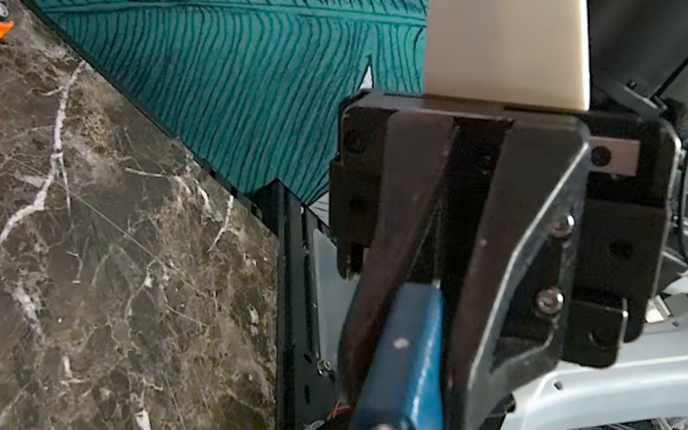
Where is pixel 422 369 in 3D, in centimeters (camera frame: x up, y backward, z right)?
(-2.4, -10.3, 1.4)

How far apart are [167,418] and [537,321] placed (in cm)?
27.1

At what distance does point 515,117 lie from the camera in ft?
0.55

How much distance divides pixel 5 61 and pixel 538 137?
0.38 metres

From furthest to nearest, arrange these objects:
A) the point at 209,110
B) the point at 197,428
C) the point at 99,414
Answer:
the point at 209,110 > the point at 197,428 > the point at 99,414

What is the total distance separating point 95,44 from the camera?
56.2 centimetres

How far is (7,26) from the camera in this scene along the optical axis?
0.38 metres

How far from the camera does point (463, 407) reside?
0.11 meters

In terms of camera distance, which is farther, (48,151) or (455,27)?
(48,151)

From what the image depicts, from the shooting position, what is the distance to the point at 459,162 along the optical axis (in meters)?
0.16

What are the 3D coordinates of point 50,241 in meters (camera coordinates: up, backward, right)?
(-0.014, -0.360, -0.174)

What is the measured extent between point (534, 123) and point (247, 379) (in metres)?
0.34

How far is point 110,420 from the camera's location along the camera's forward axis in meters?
0.33

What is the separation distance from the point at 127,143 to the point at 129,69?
140 mm

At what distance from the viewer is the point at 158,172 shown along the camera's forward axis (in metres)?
0.49

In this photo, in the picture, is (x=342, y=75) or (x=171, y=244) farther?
(x=342, y=75)

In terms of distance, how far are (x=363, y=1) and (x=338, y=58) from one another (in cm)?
5.9

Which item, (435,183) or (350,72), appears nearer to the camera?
(435,183)

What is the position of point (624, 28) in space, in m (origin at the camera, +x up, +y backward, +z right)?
(0.065, -0.216, 0.105)

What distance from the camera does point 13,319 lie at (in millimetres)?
313

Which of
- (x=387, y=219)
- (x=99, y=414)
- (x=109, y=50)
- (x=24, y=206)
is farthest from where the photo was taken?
(x=109, y=50)

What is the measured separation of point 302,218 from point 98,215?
0.988 ft

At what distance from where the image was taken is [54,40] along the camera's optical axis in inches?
18.23
